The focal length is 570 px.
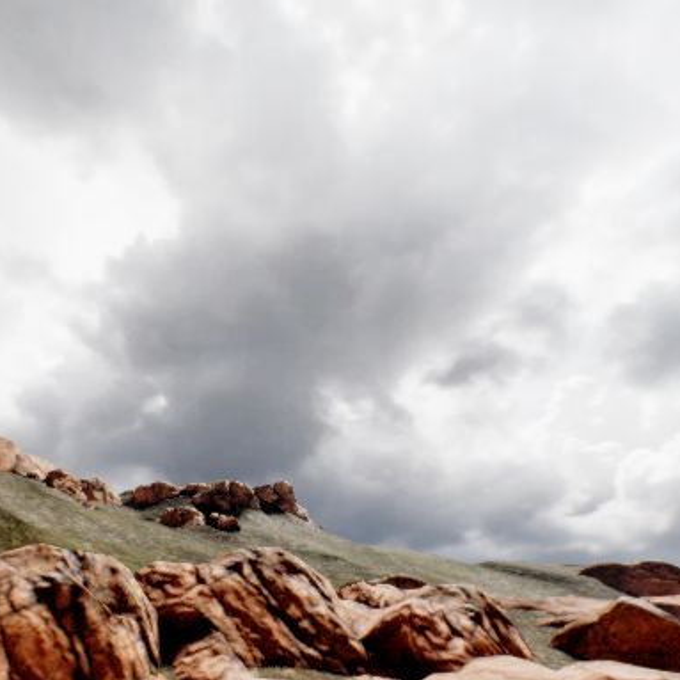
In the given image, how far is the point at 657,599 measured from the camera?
167 ft

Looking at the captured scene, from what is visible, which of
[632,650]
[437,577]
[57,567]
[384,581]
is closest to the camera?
[57,567]

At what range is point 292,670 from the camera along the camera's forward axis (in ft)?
105

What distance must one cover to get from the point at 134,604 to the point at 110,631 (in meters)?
3.26

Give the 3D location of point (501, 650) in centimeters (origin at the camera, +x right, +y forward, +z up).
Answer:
(1149, 3950, -2264)

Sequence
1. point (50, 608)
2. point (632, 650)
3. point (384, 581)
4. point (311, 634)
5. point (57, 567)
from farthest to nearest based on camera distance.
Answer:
point (384, 581)
point (632, 650)
point (311, 634)
point (57, 567)
point (50, 608)

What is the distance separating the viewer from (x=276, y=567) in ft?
135

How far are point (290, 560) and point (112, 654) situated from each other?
63.2ft

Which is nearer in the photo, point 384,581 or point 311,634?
point 311,634

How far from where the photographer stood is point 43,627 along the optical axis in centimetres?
2268

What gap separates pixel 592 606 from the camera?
66642 millimetres

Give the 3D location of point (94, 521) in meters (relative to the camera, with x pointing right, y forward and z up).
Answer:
(-31.84, 67.47, -23.90)

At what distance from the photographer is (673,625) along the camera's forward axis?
46.4 m

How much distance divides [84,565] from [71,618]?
4.62 meters

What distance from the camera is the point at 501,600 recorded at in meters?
64.4

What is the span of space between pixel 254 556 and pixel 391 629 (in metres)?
11.8

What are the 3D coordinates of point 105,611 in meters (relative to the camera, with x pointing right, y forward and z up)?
(-11.87, 25.73, -13.92)

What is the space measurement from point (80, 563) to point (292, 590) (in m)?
15.4

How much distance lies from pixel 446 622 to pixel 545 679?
7725 millimetres

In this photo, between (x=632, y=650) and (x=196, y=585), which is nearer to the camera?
(x=196, y=585)

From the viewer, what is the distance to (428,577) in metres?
75.1

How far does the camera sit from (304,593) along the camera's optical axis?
125 feet

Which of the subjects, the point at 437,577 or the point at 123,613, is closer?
the point at 123,613
